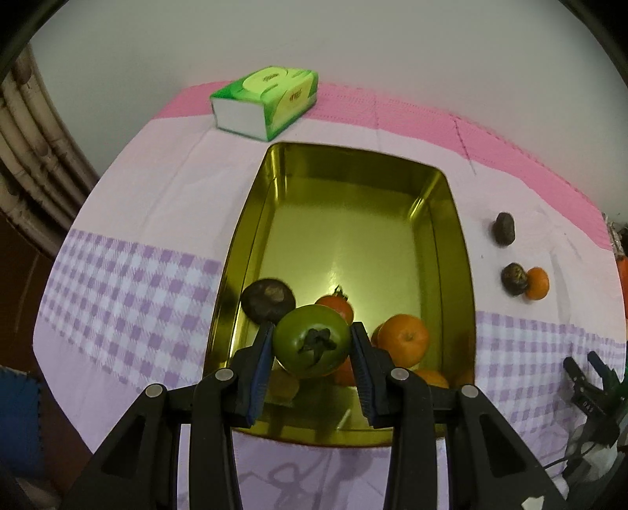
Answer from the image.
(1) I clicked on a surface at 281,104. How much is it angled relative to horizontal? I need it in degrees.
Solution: 88°
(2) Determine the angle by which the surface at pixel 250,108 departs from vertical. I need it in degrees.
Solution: 4°
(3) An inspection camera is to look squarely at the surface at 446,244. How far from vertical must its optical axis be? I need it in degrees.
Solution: 89°
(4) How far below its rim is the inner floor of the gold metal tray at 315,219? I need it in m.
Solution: 0.04 meters
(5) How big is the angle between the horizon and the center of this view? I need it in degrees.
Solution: 63°
